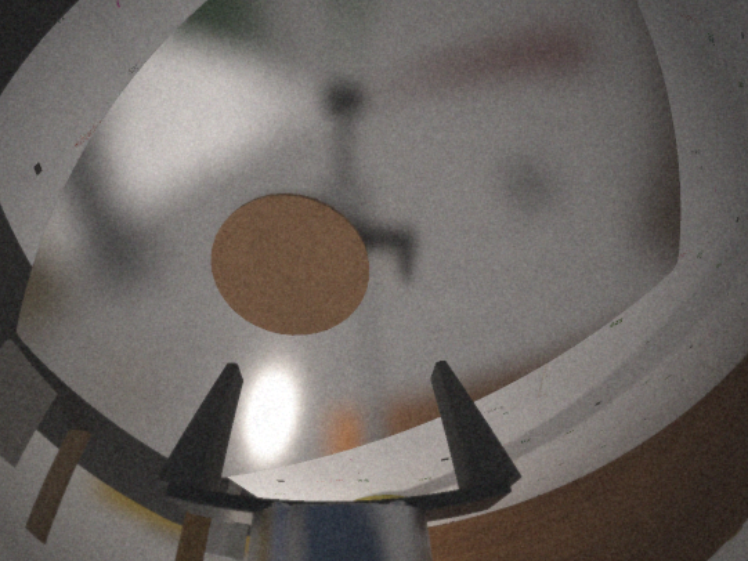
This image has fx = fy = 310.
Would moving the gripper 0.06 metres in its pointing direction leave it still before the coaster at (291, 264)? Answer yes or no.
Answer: no
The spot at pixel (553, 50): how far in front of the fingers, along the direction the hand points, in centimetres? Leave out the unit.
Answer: 4.5
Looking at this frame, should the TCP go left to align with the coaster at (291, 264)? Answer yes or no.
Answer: yes
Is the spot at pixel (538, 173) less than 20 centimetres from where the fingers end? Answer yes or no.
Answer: yes
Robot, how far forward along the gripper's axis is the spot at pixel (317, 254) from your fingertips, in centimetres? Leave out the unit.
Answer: 4.2
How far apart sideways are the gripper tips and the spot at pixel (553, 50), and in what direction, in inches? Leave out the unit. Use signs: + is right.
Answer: 4.3
